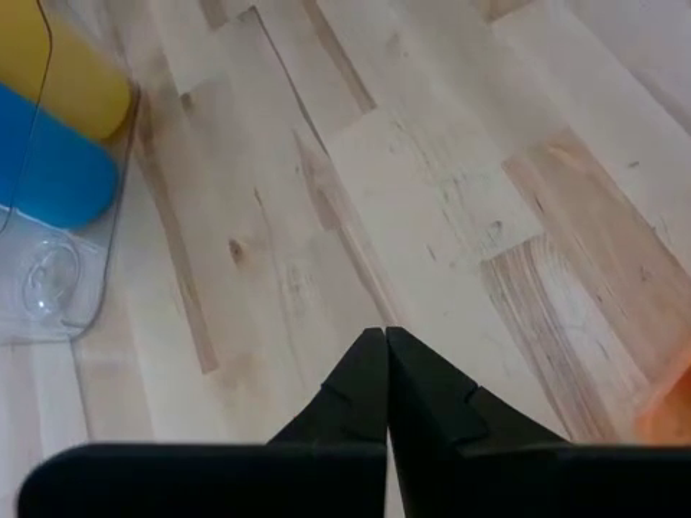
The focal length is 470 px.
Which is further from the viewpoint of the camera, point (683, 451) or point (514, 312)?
point (514, 312)

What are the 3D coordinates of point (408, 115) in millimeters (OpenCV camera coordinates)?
(40, -92, 300)

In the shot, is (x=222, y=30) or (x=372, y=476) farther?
(x=222, y=30)

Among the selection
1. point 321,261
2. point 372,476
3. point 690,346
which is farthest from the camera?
point 321,261

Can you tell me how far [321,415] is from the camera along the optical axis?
0.07 meters

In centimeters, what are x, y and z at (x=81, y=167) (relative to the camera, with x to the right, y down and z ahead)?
(-18.8, -6.5, 33.0)

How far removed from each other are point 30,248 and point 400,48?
12.80 inches

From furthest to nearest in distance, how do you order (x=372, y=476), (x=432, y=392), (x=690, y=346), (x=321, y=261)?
(x=321, y=261) > (x=690, y=346) > (x=432, y=392) > (x=372, y=476)

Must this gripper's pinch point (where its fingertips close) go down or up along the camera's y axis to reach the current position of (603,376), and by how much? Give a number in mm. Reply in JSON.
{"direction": "down", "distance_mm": 36}

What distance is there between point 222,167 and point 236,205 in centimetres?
3.5

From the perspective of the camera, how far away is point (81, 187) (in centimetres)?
33.4

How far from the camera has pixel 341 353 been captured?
0.27 meters

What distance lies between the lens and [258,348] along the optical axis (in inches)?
11.16

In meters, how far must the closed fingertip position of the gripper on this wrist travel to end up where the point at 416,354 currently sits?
0.02

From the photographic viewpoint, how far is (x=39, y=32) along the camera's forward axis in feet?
1.00

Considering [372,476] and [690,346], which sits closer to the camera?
[372,476]

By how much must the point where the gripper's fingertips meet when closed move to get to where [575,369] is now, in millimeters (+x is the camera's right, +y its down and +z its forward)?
(103, 34, 117)

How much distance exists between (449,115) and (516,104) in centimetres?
3.9

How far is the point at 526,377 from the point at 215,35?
1.145ft

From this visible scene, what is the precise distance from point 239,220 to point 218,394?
115 millimetres

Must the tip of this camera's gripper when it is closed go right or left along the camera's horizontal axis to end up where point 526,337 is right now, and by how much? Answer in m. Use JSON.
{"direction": "right", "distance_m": 0.083}

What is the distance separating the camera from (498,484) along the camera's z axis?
0.05 meters

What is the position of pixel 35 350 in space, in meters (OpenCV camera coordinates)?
(-0.229, 0.068, 0.340)

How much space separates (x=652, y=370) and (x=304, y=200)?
213mm

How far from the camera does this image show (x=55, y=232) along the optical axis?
0.36 m

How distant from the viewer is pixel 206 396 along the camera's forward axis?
0.28 meters

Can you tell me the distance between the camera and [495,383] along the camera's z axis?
0.775 feet
